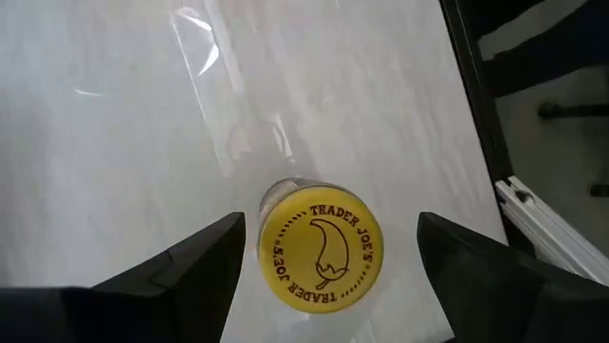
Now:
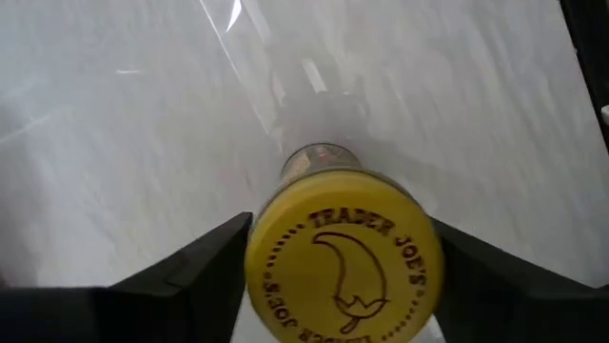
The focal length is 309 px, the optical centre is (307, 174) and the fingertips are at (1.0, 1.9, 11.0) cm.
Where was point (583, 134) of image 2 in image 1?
[484, 200]
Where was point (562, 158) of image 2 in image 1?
[471, 215]
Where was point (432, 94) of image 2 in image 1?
[381, 154]
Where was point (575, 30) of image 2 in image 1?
[480, 129]
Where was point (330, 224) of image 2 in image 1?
[322, 214]
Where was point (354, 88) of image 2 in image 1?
[315, 142]
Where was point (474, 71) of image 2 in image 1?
[413, 143]
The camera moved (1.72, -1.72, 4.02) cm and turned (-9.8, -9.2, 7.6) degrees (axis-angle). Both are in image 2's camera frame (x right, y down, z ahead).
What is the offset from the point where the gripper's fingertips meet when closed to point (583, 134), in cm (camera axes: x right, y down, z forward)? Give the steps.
Match in image 1: (484, 200)
Lens distortion: small, but there's too little parallax to triangulate reliably
Depth ~ 17.9 cm
Right of the camera ~ 16.3 cm
Down from the camera ~ -2.3 cm
Offset = (right, down, depth) - fingertips = (16.3, -2.3, 17.9) - (1.0, 1.9, 11.0) = (15.3, -4.2, 6.9) cm
Between the fingers? no
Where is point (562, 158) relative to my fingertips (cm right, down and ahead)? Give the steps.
Match in image 1: (471, 215)
Lens distortion: small
Corrected for the turn = (471, 215) rotated by (9.8, 9.2, -7.6) degrees = (542, 136)
Shift in y = 136 - 158 = -22 px
Pixels from centre = 136 - 174 = -38 px
Depth = (focal length * move down - pixels from centre * move ahead) / shift = (309 * (-1.72) - (-38) * 4.02) / (-22) = (-531.48 - (-152.76)) / (-22) = -378.72 / (-22) = 17.2 cm
Right of the camera ~ 14.4 cm
Down from the camera ~ -0.9 cm
Offset = (right, down, depth) - fingertips = (14.4, -0.9, 17.2) - (1.0, 1.9, 11.0) = (13.4, -2.8, 6.2) cm
Between the fingers? no
